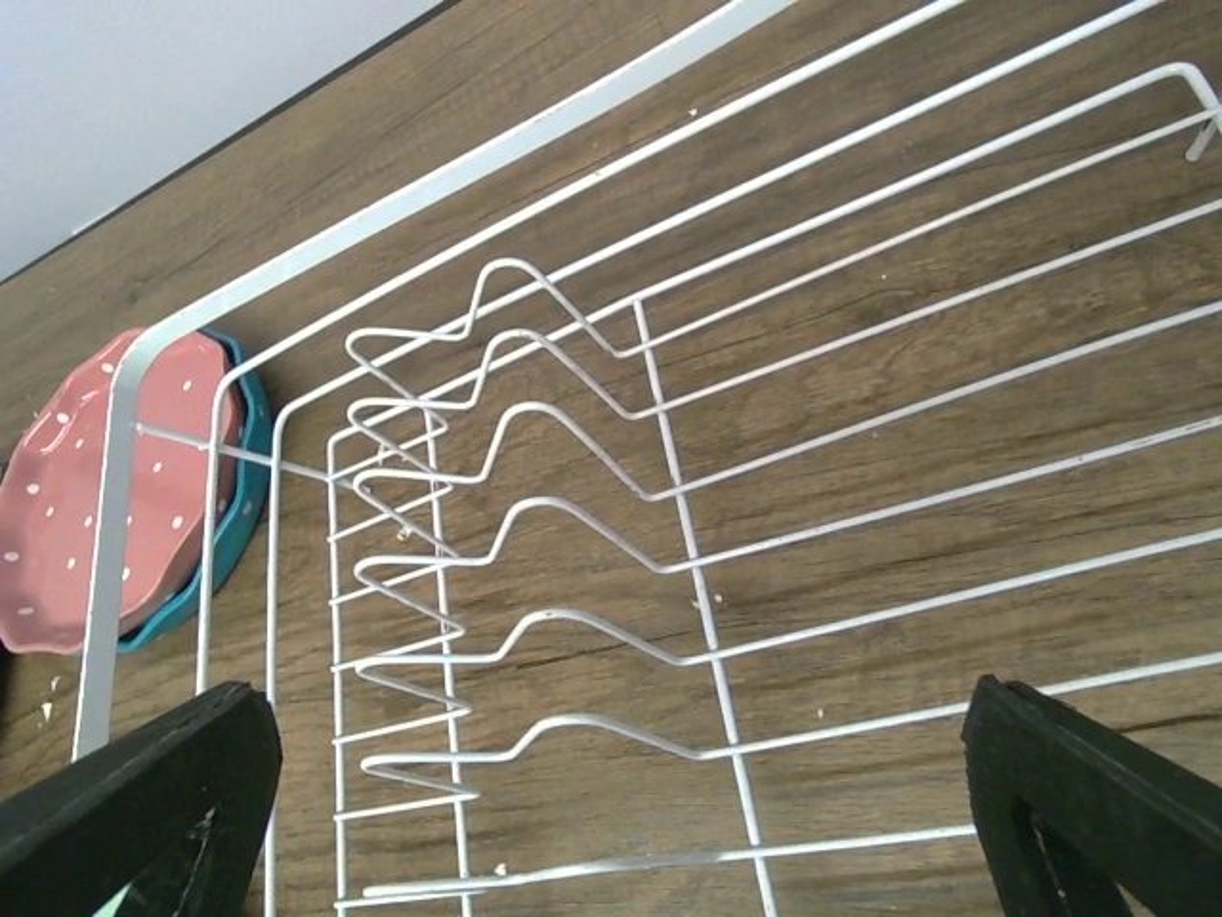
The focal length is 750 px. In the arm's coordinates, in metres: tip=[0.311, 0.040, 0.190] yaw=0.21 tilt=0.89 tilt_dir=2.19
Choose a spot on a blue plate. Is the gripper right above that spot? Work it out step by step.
Blue plate: at (235, 526)
Going straight down, the gripper lands at: (838, 735)
Offset right in the image ≈ -0.296 m
Offset up in the image ≈ 0.100 m
Image right, in the arm's axes = (cos(yaw), sin(yaw)) = (cos(0.21), sin(0.21)) = (0.978, 0.208)
Image up, in the arm's axes = (-sin(yaw), cos(yaw)) = (-0.208, 0.978)
Move = offset right × image right + offset up × image up = -0.296 × (0.978, 0.208) + 0.100 × (-0.208, 0.978) = (-0.310, 0.036) m
New position = tip + move = (0.311, 0.040) + (-0.310, 0.036) = (0.001, 0.076) m
Length of the move = √((-0.310)² + 0.036²) = 0.312 m
Lined up (within 0.02 m)? 0.312 ≥ 0.02, so no
